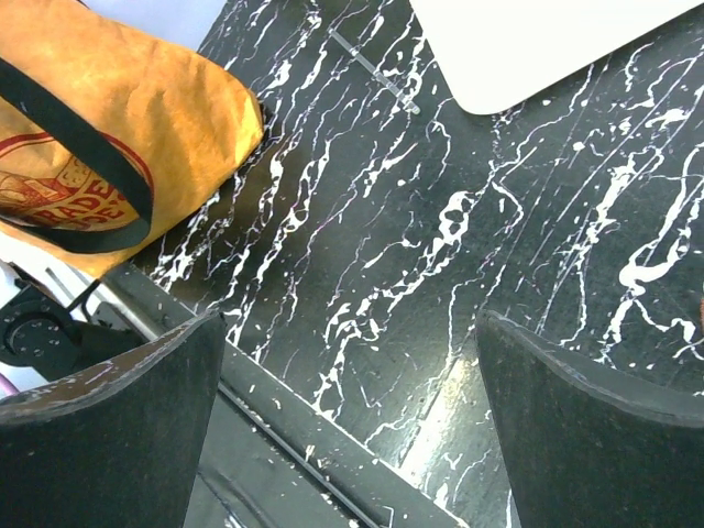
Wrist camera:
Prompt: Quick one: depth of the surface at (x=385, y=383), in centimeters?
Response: ~31.1 cm.

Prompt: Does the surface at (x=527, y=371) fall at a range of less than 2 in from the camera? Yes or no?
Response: No.

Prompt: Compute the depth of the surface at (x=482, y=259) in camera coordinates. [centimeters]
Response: ~30.7 cm.

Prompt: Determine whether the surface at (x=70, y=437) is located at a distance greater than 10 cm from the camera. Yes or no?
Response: No.

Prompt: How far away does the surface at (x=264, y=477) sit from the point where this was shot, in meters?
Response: ~0.333 m.

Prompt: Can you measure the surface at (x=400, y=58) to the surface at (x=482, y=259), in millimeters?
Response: ~236 mm.

